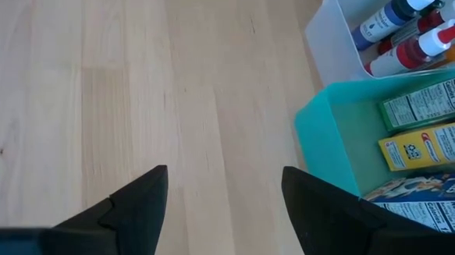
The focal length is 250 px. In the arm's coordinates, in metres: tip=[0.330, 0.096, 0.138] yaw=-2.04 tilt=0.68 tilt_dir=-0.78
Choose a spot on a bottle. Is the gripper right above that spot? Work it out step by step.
Bottle: at (402, 8)
Where the gripper would land: (177, 194)
Error right in the picture ≈ 0.259 m
Error up in the picture ≈ 0.222 m
Picture right, in the arm's axes = (cos(yaw), sin(yaw)) = (cos(-2.04), sin(-2.04)) = (-0.452, -0.892)
Picture up, in the arm's axes = (-sin(yaw), cos(yaw)) = (0.892, -0.452)
Move = error right × picture right + error up × picture up = 0.259 × (-0.452, -0.892) + 0.222 × (0.892, -0.452) = (0.081, -0.331) m
Goal = tip + move = (0.330, 0.096) + (0.081, -0.331) = (0.411, -0.235) m
Distance to move = √(0.081² + (-0.331)²) = 0.341 m
Lined up (within 0.02 m)? 0.341 ≥ 0.02, so no
